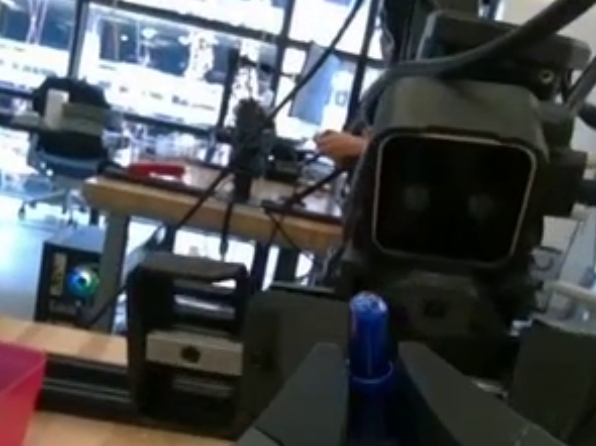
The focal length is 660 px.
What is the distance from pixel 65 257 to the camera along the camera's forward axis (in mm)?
2316

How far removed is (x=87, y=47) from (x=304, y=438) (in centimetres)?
419.0

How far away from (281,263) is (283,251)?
0.118ft

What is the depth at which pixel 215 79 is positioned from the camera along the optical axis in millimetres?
4009

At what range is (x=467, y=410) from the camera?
7.7cm

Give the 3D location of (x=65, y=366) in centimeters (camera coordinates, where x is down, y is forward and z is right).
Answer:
(12.4, 55.8, -19.9)

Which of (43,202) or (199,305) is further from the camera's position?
(43,202)

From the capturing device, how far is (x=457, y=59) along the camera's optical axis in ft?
0.73

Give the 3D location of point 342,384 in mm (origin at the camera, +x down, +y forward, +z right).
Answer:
(22, 87, 6)

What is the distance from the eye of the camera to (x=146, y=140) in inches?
147.77

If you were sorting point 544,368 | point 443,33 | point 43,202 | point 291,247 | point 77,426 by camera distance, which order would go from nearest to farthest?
point 544,368
point 443,33
point 77,426
point 291,247
point 43,202

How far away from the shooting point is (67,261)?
7.589ft

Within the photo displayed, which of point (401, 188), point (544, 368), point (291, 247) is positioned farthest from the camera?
point (291, 247)

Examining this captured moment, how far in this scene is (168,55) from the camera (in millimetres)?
3982

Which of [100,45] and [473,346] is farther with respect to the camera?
[100,45]

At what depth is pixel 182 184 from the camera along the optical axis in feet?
6.25

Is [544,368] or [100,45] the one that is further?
[100,45]

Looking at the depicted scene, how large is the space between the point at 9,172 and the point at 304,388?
4.17 metres

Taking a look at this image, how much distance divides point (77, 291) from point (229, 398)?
223.6 cm

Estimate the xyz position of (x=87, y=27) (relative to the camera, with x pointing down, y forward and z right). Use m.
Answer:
(-1.146, 3.921, -1.232)

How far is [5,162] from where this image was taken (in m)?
3.87

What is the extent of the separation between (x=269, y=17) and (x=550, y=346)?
408.0cm

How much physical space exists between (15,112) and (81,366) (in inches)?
140.00
